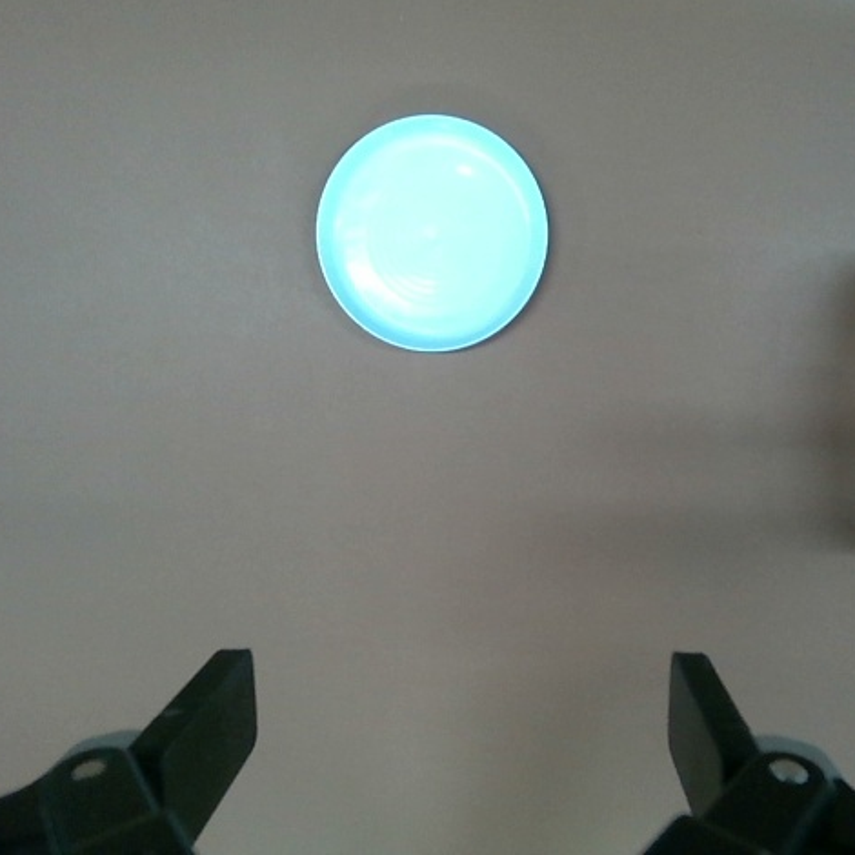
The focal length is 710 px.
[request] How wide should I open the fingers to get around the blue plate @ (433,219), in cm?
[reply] 18.4 cm
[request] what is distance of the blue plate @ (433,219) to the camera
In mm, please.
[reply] 573 mm
